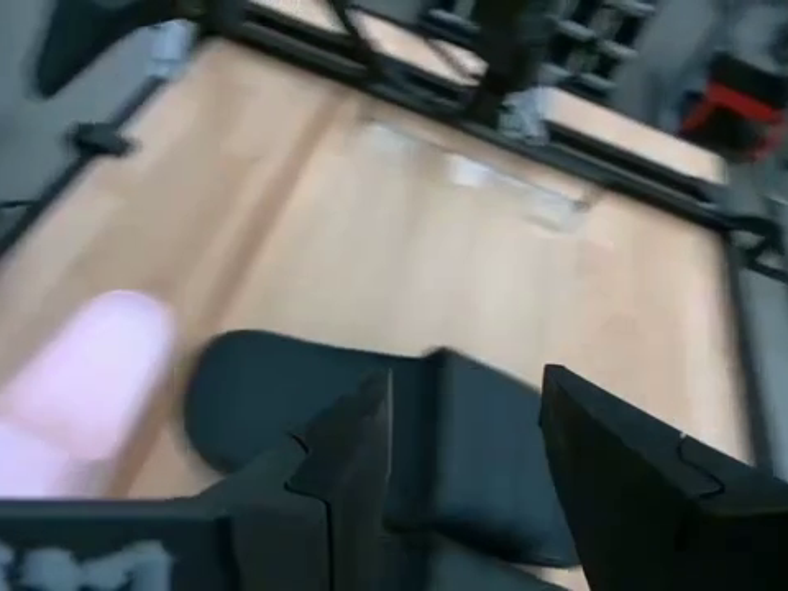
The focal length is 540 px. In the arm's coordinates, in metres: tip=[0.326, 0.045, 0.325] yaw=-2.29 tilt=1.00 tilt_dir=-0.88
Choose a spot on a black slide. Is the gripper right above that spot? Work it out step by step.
Black slide: pixel (270, 370)
Spot straight below the gripper: below the picture
Offset right in the picture ≈ -0.054 m
Offset up in the picture ≈ 0.164 m
Picture right, in the arm's axes = (cos(yaw), sin(yaw)) = (cos(-2.29), sin(-2.29)) = (-0.659, -0.752)
Picture up, in the arm's axes = (-sin(yaw), cos(yaw)) = (0.752, -0.659)
Move = offset right × picture right + offset up × picture up = -0.054 × (-0.659, -0.752) + 0.164 × (0.752, -0.659) = (0.159, -0.067) m
Target = tip + move = (0.326, 0.045) + (0.159, -0.067) = (0.485, -0.022) m
Distance to move = √(0.159² + (-0.067)²) = 0.173 m
Lined up (within 0.02 m)? 0.173 ≥ 0.02, so no
